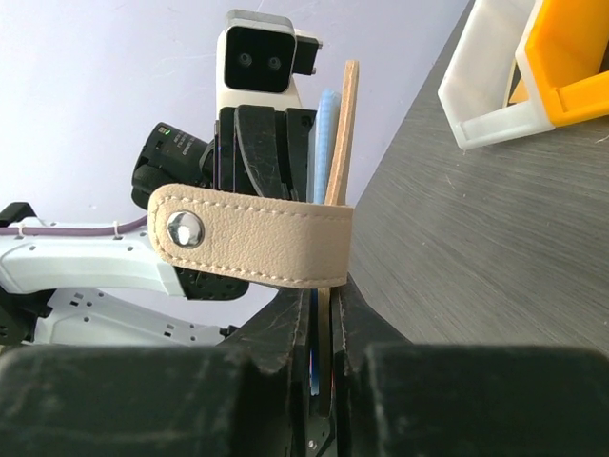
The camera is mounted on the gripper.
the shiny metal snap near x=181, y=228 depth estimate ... 9.6 centimeters
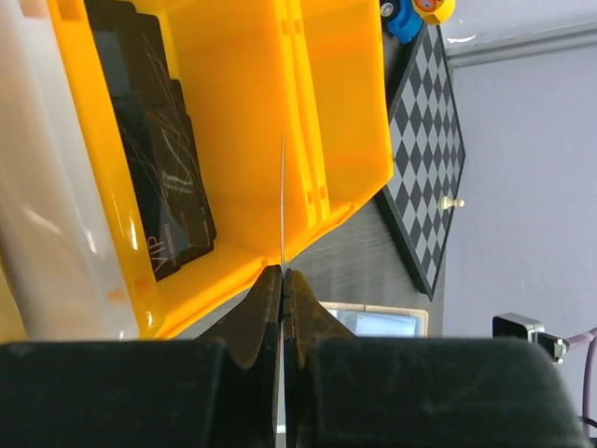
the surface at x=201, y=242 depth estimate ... 24.6 centimeters
